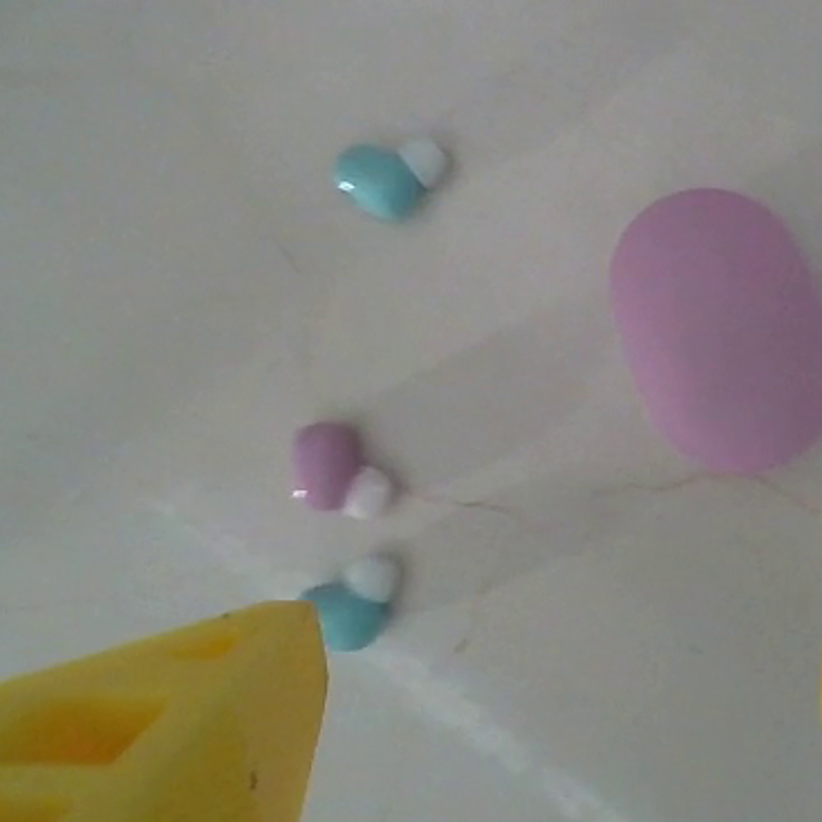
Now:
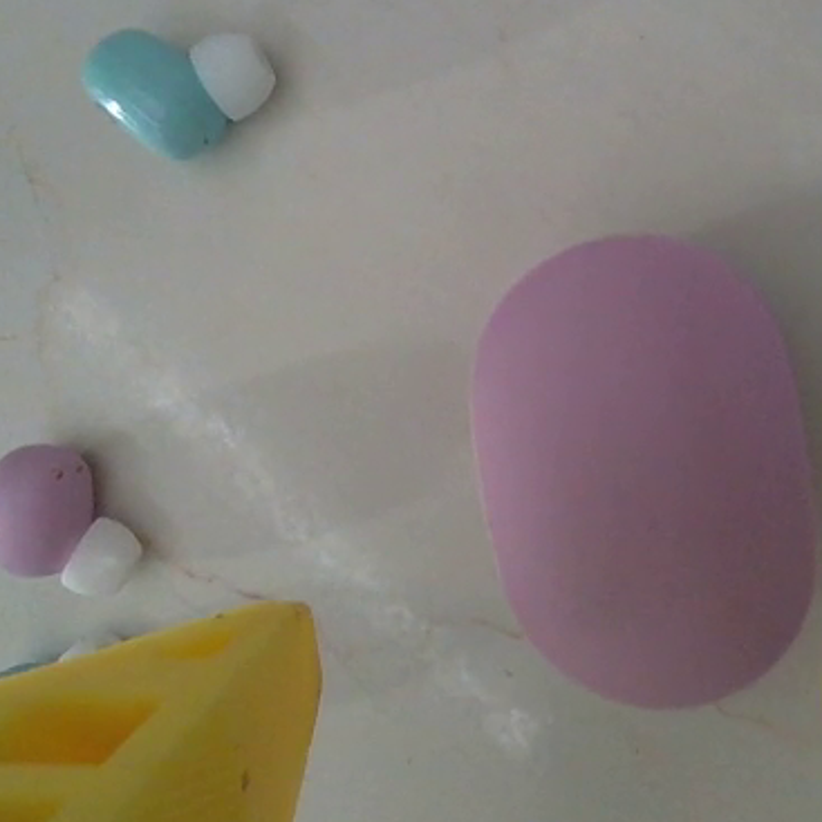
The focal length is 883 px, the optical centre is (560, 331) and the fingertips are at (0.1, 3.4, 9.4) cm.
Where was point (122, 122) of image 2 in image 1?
[359, 201]
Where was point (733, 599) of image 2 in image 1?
[789, 391]
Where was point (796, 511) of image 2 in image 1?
[816, 330]
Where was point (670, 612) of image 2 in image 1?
[751, 407]
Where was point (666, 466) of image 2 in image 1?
[732, 317]
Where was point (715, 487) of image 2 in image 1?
[765, 324]
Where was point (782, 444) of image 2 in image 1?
[799, 291]
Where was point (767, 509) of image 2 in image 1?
[798, 332]
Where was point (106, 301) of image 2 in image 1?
[350, 322]
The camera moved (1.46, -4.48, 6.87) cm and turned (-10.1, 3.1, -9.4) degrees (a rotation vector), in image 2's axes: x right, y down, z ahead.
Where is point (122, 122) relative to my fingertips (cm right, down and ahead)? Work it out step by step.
Same point in image 1: (359, 201)
Lens distortion: small
With the camera's turn undone = (359, 201) rotated by (10.1, -3.1, 9.4) degrees = (336, -4)
Parallax in x = 336 - 122 = 214 px
Pixels from centre = 336 - 560 = -224 px
Depth = (focal length * move right - pixels from centre * move ahead) / parallax = (883 * 1.46 - (-224) * 6.87) / 214 = (1289.18 - (-1538.88)) / 214 = 2828.06 / 214 = 13.2 cm
Right of the camera = (x - centre x) * depth / focal length = (122 - 560) * 13.2 / 883 = -6.5 cm
Down from the camera = (y - centre y) * depth / focal length = (122 - 331) * 13.2 / 883 = -3.1 cm
From the fingertips = (right, down, depth) - fingertips = (-6.5, -3.1, 13.2) - (0.1, 3.4, 9.4) = (-6.6, -6.5, 3.8) cm
Between the fingers? no
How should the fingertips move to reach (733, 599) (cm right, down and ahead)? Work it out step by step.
Same point in image 1: (789, 391)
Lens distortion: small
With the camera's turn undone = (789, 391) rotated by (10.1, -3.1, 9.4) degrees = (739, 268)
Parallax in y = 268 - 599 = -331 px
Pixels from centre = 268 - 331 = -63 px
Depth = (focal length * move down - pixels from centre * move ahead) / parallax = (883 * (-4.48) - (-63) * 6.87) / (-331) = (-3955.84 - (-432.81)) / (-331) = -3523.03 / (-331) = 10.6 cm
Right of the camera = (x - centre x) * depth / focal length = (733 - 560) * 10.6 / 883 = 2.1 cm
Down from the camera = (y - centre y) * depth / focal length = (599 - 331) * 10.6 / 883 = 3.2 cm
From the fingertips = (right, down, depth) - fingertips = (2.1, 3.2, 10.6) - (0.1, 3.4, 9.4) = (2.0, -0.2, 1.2) cm
Between the fingers? maybe
